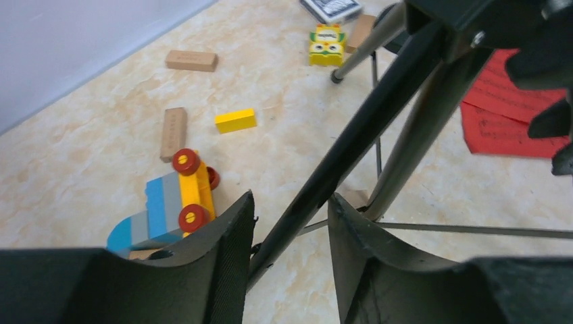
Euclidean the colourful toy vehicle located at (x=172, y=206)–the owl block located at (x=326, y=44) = 0.300 metres
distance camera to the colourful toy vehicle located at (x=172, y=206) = 0.293 metres
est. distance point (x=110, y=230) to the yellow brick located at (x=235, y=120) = 0.192 metres
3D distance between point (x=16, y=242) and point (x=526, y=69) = 0.473 metres
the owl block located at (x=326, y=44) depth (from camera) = 0.417 metres
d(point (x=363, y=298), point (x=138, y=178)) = 0.355 metres
